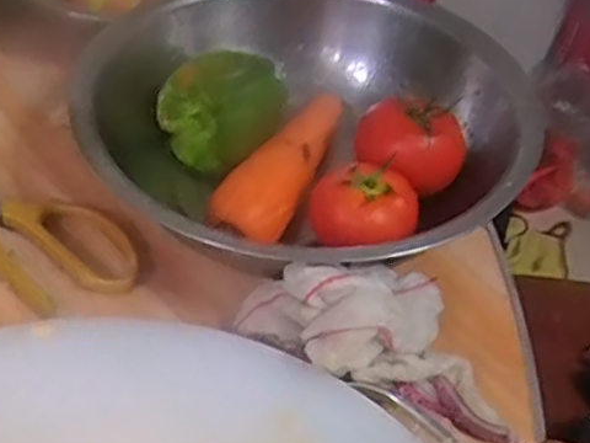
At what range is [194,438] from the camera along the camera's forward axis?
0.371 m

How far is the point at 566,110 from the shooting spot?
4.648 ft

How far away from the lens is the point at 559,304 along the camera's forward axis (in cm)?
87.4

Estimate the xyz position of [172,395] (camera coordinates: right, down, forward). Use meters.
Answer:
(-0.061, 0.087, 0.384)

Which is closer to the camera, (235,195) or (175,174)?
(235,195)

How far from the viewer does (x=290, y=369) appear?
1.331ft

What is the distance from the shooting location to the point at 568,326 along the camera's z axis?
86.1cm

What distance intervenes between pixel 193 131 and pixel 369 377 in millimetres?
230

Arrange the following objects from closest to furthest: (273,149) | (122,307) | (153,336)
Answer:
(153,336) → (122,307) → (273,149)

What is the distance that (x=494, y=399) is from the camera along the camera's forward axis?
436 millimetres

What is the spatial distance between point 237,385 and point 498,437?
14.5cm

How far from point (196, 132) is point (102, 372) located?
0.212 m

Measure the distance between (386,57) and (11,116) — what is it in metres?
0.291

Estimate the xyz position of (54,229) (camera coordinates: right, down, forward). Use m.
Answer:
(-0.155, 0.005, 0.491)

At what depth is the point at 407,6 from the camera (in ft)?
1.929

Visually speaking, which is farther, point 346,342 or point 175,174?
point 175,174

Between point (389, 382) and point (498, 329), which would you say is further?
point (498, 329)

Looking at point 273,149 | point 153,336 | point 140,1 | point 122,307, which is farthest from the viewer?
point 140,1

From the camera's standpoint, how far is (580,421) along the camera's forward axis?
2.530 feet

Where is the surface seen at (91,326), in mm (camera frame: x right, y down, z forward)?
(-110, 57, 410)

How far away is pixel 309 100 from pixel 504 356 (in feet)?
0.902

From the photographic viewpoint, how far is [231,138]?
0.545 metres

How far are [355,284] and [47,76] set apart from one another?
335mm
